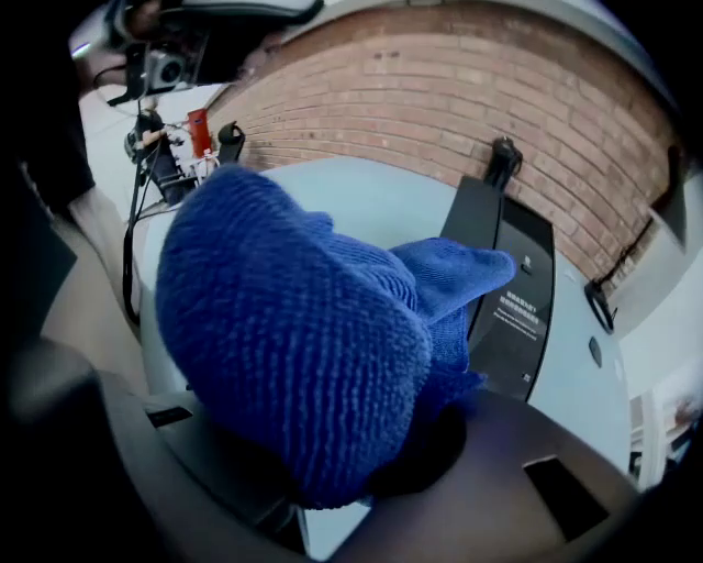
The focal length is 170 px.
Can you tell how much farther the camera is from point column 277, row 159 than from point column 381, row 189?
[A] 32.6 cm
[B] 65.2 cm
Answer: B
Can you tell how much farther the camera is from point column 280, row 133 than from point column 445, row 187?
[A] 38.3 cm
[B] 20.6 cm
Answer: A
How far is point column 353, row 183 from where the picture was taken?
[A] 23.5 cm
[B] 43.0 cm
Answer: B
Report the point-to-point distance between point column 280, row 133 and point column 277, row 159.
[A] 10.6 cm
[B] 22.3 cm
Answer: B
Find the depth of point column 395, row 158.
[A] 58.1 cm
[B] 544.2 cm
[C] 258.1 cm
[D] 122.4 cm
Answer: A
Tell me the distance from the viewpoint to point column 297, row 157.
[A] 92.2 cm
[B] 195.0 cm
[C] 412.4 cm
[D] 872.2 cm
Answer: A
